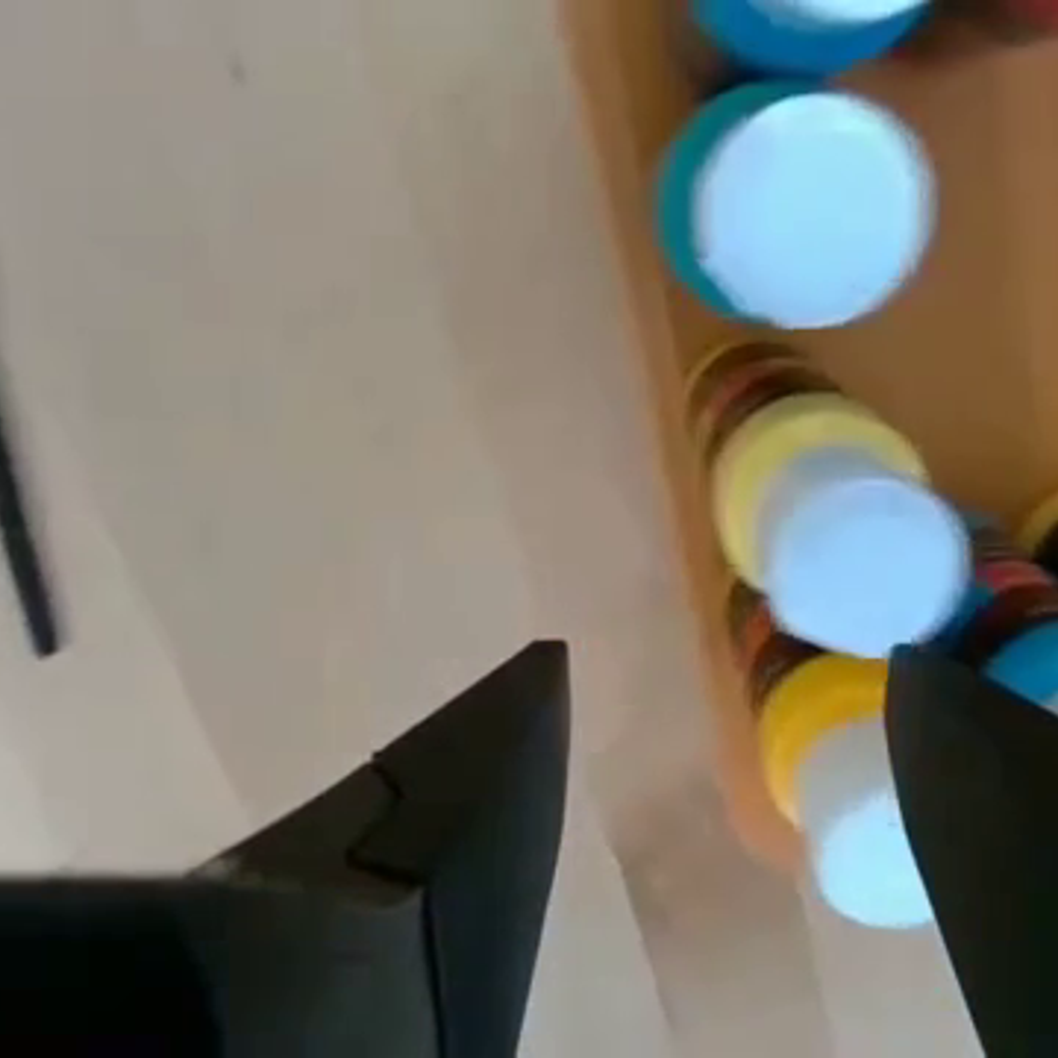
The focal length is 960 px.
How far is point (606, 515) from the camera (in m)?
0.232
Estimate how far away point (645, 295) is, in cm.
21.4
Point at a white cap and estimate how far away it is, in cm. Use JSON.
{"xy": [812, 192], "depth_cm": 11.1}
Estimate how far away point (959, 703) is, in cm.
8.7
